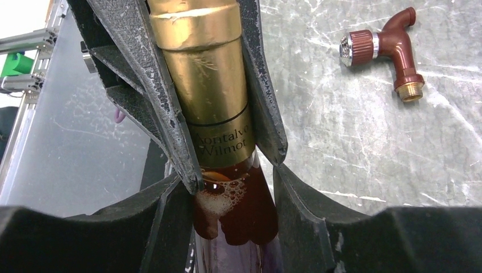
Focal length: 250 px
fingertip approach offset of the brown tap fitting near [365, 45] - 17 centimeters
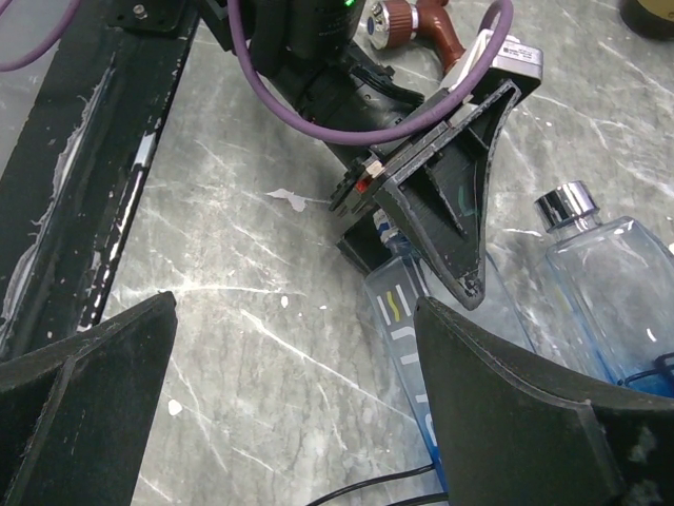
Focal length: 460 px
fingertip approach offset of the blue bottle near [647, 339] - 4 centimeters
